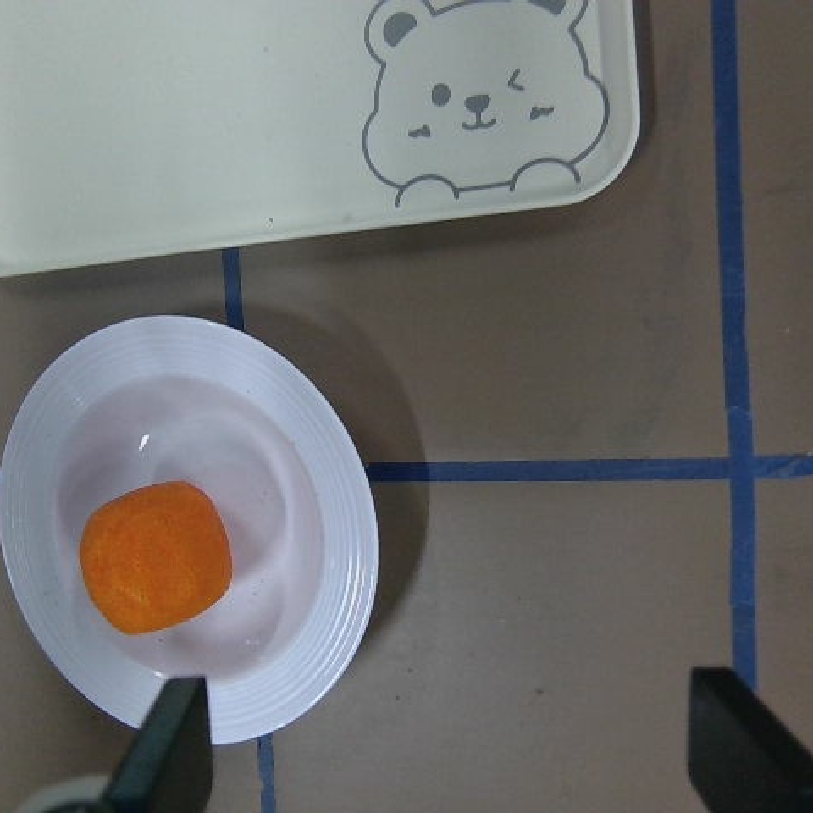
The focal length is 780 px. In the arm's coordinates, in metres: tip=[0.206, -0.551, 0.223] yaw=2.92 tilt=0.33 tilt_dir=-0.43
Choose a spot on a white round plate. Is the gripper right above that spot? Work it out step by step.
White round plate: at (158, 398)
Where the gripper would land: (563, 514)
Gap right in the picture ≈ -0.207 m
Gap up in the picture ≈ 0.059 m
Picture right, in the arm's axes = (cos(yaw), sin(yaw)) = (cos(2.92), sin(2.92)) = (-0.976, 0.220)
Picture up, in the arm's axes = (-sin(yaw), cos(yaw)) = (-0.220, -0.976)
Move = gap right * picture right + gap up * picture up = -0.207 * (-0.976, 0.220) + 0.059 * (-0.220, -0.976) = (0.189, -0.103) m
Target = tip + move = (0.206, -0.551) + (0.189, -0.103) = (0.395, -0.654) m
Distance to move = sqrt(0.189^2 + (-0.103)^2) = 0.215 m
Lined up (within 0.02 m)? 0.215 >= 0.02, so no
